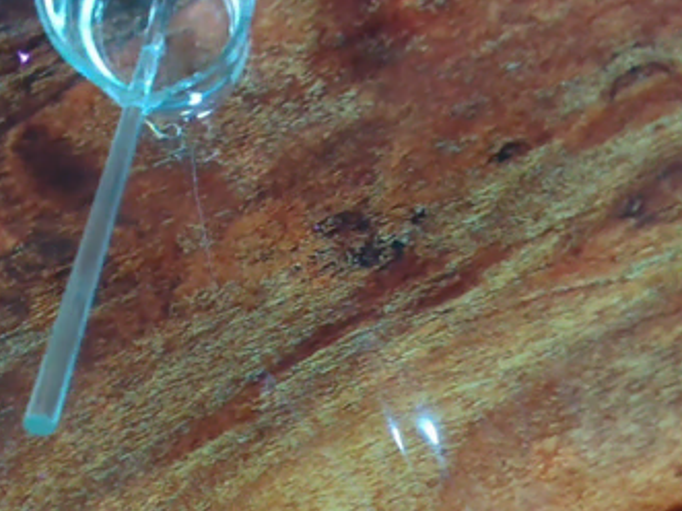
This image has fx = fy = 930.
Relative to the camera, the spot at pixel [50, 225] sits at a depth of 472 mm.
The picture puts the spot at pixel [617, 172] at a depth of 500 mm.
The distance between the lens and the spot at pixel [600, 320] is 502 mm.
